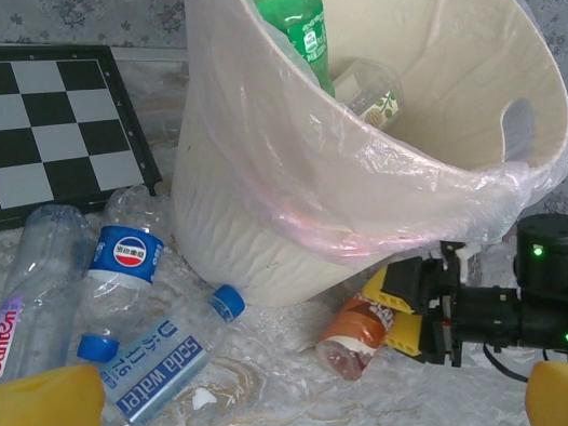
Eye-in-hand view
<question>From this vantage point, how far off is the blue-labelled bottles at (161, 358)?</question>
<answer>342 mm.</answer>
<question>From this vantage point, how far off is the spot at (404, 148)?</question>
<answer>197 mm.</answer>
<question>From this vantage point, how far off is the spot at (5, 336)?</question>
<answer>316 mm.</answer>
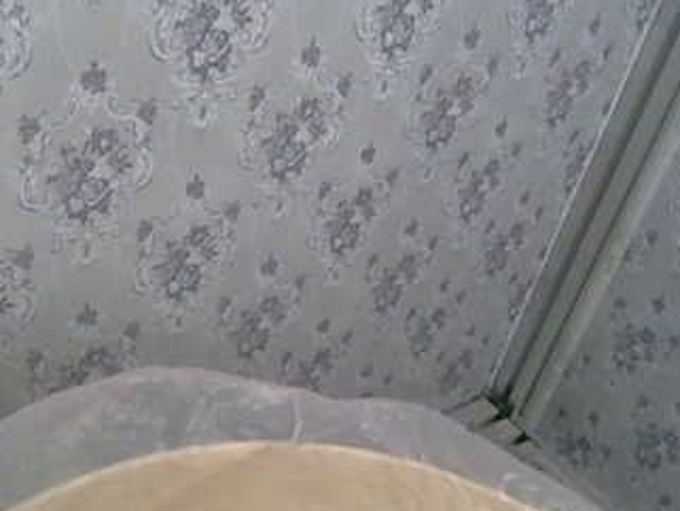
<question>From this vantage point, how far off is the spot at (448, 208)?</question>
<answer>576 mm.</answer>
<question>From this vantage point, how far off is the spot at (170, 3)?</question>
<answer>358 mm.</answer>
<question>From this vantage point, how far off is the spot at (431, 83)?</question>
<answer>494 mm.</answer>
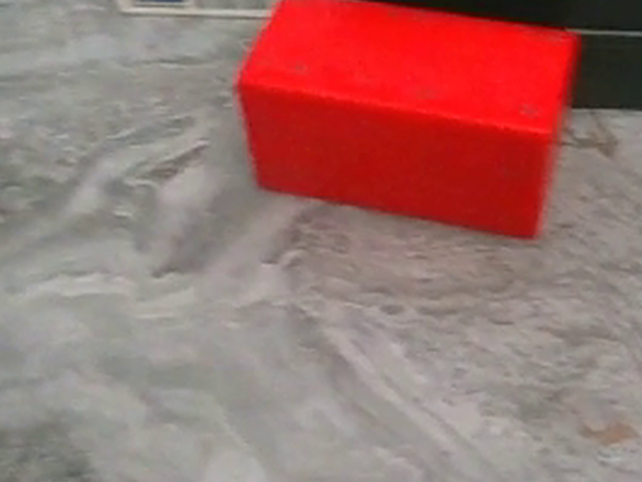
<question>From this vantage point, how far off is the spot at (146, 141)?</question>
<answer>218 mm.</answer>
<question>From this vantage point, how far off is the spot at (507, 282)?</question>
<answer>183 mm.</answer>
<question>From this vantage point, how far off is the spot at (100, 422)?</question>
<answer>172 mm.</answer>
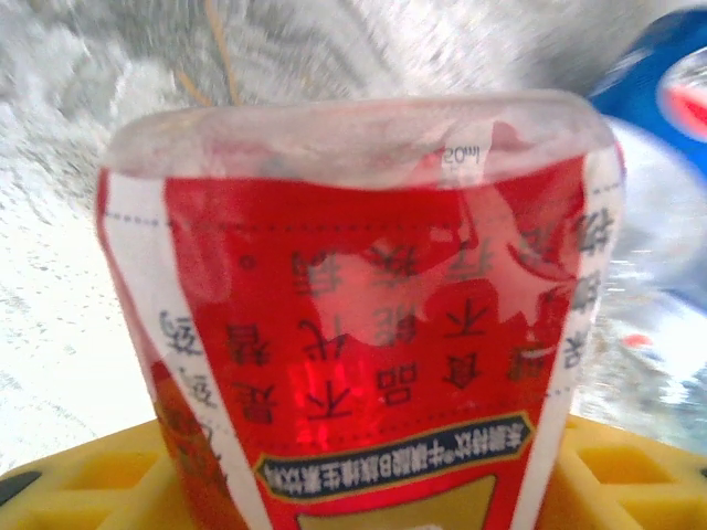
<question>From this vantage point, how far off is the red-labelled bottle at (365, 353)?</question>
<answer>52 mm.</answer>
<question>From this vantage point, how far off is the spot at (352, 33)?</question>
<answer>134 mm.</answer>
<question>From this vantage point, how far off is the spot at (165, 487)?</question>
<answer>61 mm.</answer>
